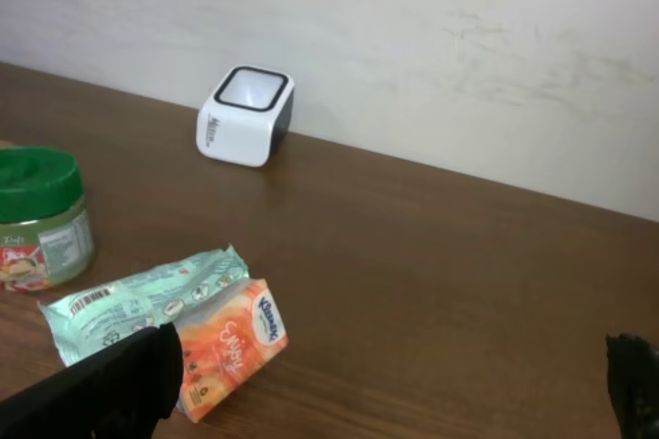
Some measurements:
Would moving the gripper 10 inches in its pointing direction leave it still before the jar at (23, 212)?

Nope

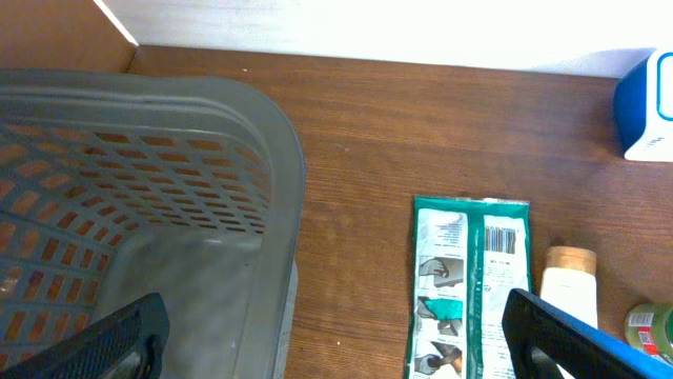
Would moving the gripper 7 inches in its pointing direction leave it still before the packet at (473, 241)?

Yep

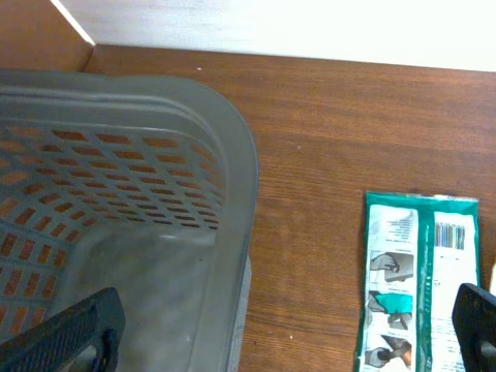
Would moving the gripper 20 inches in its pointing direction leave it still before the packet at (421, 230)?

Nope

